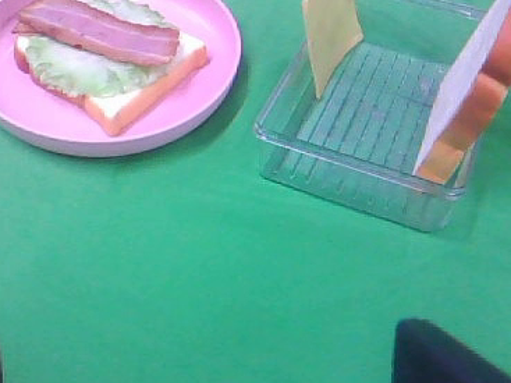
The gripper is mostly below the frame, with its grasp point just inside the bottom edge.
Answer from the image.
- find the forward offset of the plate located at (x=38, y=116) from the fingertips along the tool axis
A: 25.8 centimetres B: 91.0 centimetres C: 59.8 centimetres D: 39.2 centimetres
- D
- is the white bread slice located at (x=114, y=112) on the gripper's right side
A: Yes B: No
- B
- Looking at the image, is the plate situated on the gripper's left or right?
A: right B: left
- B
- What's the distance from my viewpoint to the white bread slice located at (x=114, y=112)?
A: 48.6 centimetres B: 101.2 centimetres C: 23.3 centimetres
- A
